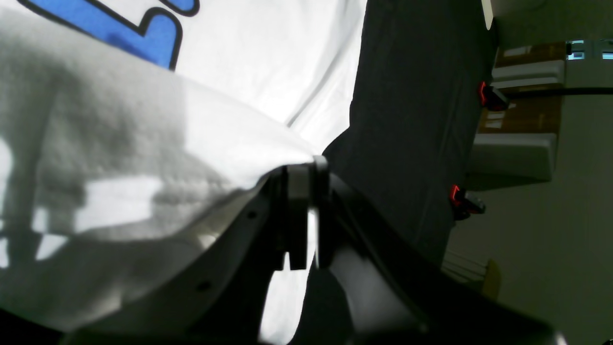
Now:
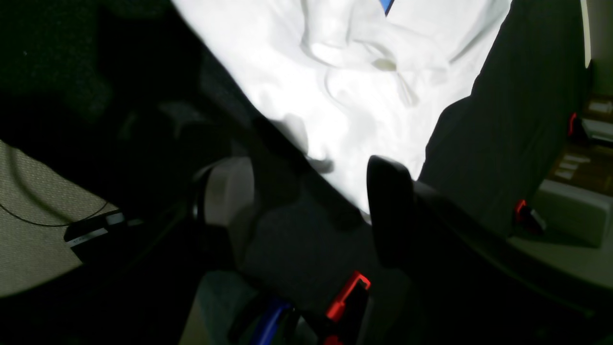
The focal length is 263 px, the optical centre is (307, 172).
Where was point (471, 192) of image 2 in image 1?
[395, 209]
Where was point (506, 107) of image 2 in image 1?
[405, 110]
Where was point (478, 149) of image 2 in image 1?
[387, 166]
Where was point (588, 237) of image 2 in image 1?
[531, 174]
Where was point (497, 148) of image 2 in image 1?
[410, 153]
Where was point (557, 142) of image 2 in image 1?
[473, 115]
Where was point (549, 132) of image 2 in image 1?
[462, 110]
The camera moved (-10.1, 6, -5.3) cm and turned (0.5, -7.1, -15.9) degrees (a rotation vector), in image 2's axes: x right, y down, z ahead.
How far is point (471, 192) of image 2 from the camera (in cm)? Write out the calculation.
In image 1: (395, 209)
Lens distortion: small
With the camera's turn undone = (395, 209) rotated by (-0.5, 7.1, 15.9) degrees = (418, 242)
Shift in x = 418 − 471 = -53 px
Pixels from centre = 418 − 307 = 111 px
Depth = (focal length × move right − pixels from centre × move ahead) / shift = (263 × (-10.1) − 111 × (-5.3)) / (-53) = (-2656.3 − (-588.3)) / (-53) = -2068 / (-53) = 39.0 cm
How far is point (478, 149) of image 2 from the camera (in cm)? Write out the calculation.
In image 1: (387, 166)
Lens distortion: small
With the camera's turn undone = (387, 166) rotated by (-0.5, 7.1, 15.9) degrees = (422, 196)
Shift in x = 422 − 478 = -56 px
Pixels from centre = 422 − 307 = 115 px
Depth = (focal length × move right − pixels from centre × move ahead) / shift = (263 × (-10.1) − 115 × (-5.3)) / (-56) = (-2656.3 − (-609.5)) / (-56) = -2046.8 / (-56) = 36.5 cm
